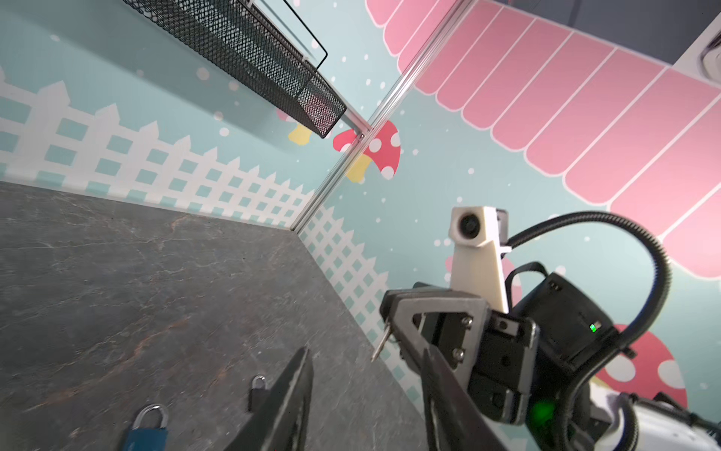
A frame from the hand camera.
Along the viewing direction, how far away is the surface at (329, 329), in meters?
0.643 meters

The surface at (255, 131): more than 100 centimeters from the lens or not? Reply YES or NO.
NO

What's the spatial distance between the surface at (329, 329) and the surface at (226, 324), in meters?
0.261 meters

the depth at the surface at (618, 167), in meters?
0.560 meters

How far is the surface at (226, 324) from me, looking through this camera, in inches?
17.9 inches

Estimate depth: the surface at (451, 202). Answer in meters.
0.723 meters

